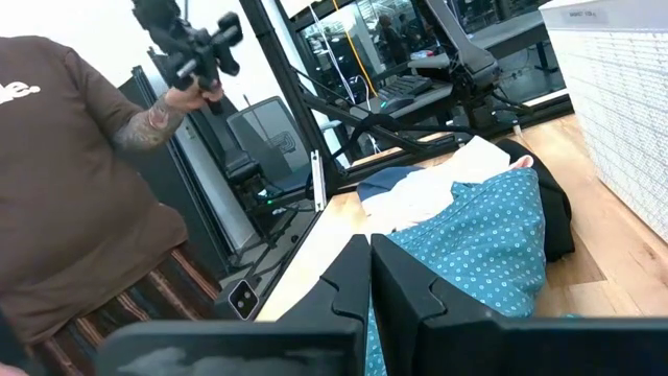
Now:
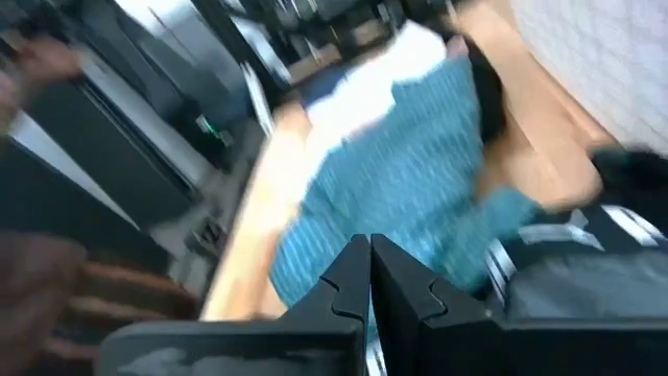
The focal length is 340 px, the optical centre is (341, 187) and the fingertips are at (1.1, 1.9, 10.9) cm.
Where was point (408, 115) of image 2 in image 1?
[467, 215]
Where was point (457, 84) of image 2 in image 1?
[522, 194]
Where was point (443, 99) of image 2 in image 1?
[505, 205]
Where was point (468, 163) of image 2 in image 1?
[530, 281]
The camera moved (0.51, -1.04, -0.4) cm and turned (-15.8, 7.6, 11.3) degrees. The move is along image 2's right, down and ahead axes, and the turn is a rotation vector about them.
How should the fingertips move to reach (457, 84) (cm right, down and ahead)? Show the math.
Match in image 1: (522, 194)
Lens distortion: small, but the shift is too small to rely on once the turn is undone
Depth ≈ 31.1 cm
Right of the camera = (x - centre x) * depth / focal length = (457 - 341) * 31.1 / 340 = 10.6 cm
Down from the camera = (y - centre y) * depth / focal length = (84 - 187) * 31.1 / 340 = -9.4 cm
Offset = (right, down, depth) - fingertips = (10.6, -9.4, 31.1) - (1.1, 1.9, 10.9) = (9.5, -11.3, 20.2) cm
Between the fingers? no
